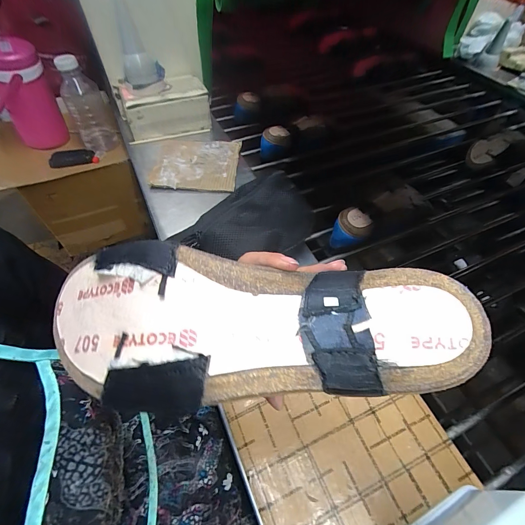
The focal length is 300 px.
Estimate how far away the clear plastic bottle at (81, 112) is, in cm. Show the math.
Edges: (62, 54), (107, 152)
Real size ≈ 28.4 cm
Size in pixels = sqrt((107 - 62)^2 + (152 - 54)^2) = 108 px
Distance = focal length * real size / size in pixels = 300 * 28.4 / 108 = 78.9 cm
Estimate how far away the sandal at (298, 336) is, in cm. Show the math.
Edges: (53, 325), (490, 325)
Real size ≈ 23.1 cm
Size in pixels = 490 - 53 = 437 px
Distance = focal length * real size / size in pixels = 300 * 23.1 / 437 = 15.9 cm
